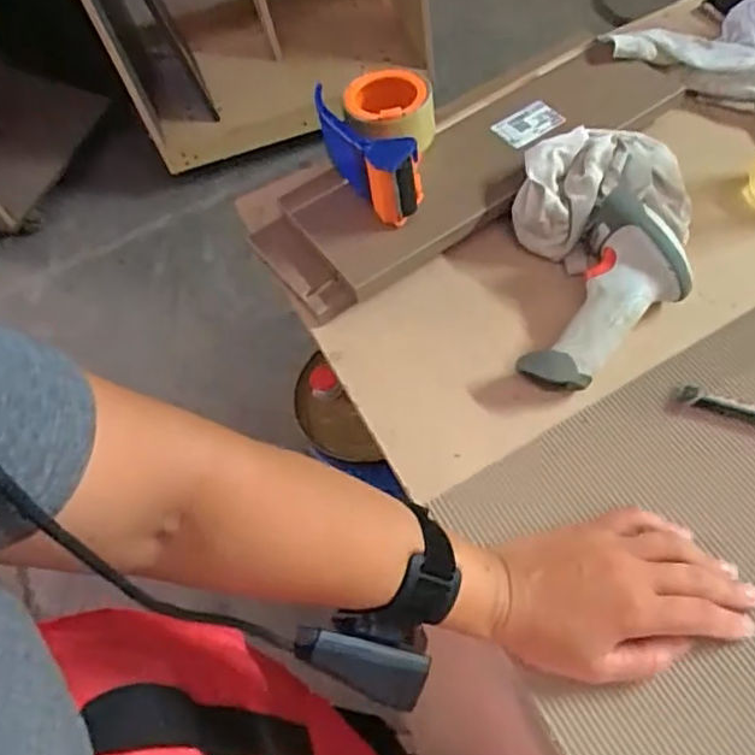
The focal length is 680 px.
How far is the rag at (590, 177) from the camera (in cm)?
57.1
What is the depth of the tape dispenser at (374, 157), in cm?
59.3
